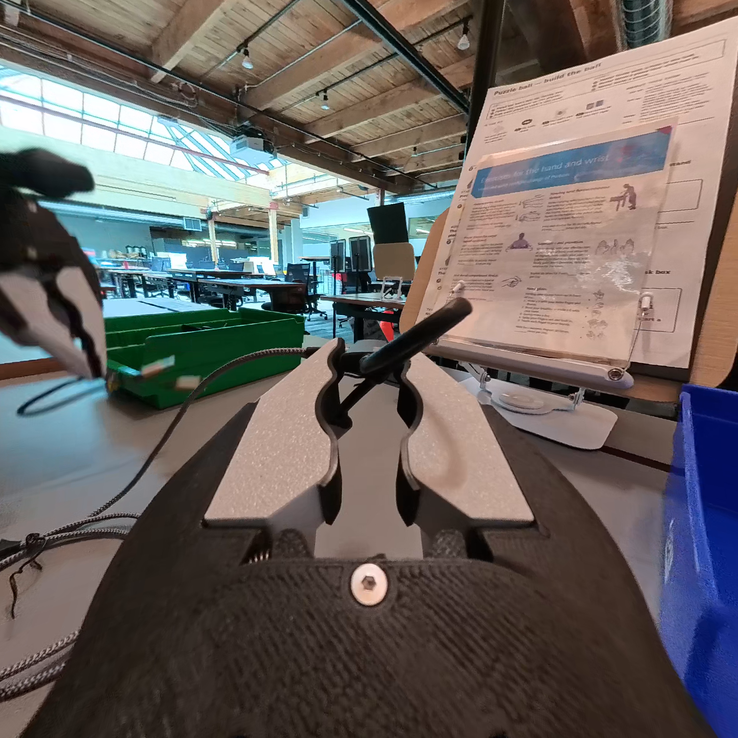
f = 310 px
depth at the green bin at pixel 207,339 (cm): 44.2
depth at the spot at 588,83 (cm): 42.2
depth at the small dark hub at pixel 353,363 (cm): 12.2
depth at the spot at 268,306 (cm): 402.9
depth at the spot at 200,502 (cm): 6.6
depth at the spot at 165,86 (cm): 419.1
